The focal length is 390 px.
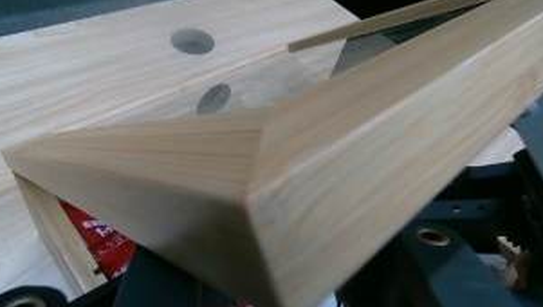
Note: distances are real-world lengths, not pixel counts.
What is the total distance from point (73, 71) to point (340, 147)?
0.38 metres

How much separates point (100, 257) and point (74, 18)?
1.57 meters

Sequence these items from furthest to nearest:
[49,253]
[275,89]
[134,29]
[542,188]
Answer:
[134,29]
[275,89]
[49,253]
[542,188]

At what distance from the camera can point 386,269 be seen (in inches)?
3.19

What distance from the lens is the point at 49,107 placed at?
0.33 metres

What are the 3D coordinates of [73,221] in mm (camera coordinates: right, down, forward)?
(-112, 38, 211)

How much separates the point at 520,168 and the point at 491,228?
0.101 ft

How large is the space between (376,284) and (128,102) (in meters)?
0.32

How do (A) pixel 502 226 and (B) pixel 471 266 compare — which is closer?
(B) pixel 471 266

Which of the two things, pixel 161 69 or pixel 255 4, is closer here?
pixel 161 69

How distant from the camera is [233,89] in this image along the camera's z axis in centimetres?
29.4

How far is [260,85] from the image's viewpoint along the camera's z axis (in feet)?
1.01

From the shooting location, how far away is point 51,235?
18.9 centimetres

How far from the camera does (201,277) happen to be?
0.216ft

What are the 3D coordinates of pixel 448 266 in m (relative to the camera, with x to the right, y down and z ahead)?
(0.030, 0.019, 0.069)

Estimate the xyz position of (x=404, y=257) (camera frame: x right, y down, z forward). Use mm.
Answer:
(24, 19, 74)

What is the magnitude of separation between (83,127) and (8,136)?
0.193 ft

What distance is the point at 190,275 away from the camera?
0.223ft

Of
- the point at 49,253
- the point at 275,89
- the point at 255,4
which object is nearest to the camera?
the point at 49,253

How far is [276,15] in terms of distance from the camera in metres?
0.52

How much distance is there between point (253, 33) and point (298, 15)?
0.285 ft

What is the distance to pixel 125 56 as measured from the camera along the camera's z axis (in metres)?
0.40

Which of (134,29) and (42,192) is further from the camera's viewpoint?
(134,29)
